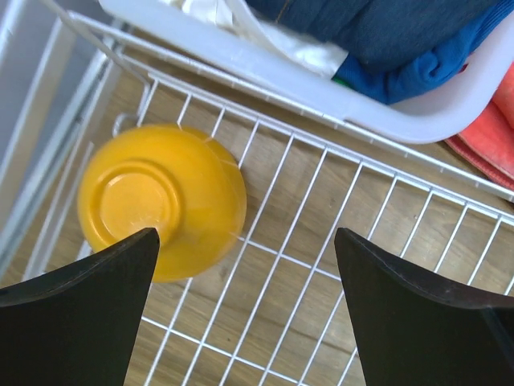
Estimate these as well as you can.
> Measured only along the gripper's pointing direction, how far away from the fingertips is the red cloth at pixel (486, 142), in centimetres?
10.0
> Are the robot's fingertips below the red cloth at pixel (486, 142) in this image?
yep
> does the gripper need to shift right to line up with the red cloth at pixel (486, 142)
yep
